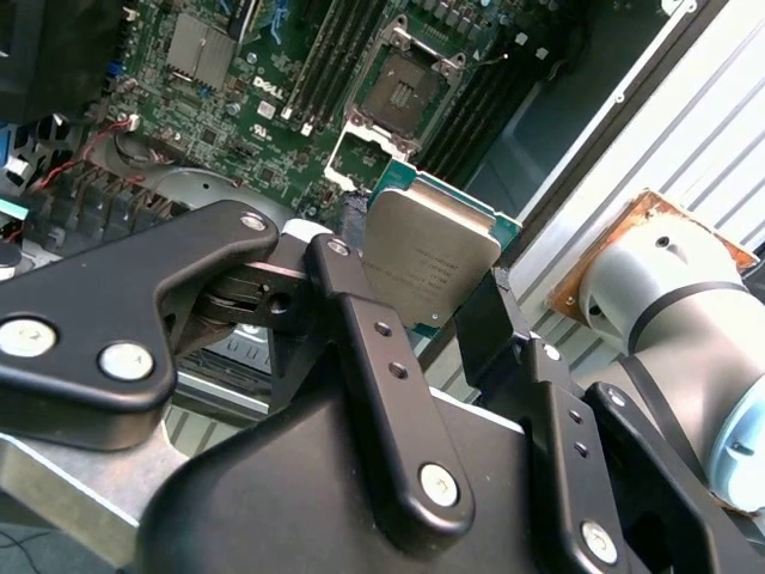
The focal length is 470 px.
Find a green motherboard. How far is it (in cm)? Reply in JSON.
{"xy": [293, 98], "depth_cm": 38.8}
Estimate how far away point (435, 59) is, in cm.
38.1
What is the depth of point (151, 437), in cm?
6.5
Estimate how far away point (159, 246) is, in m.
0.082
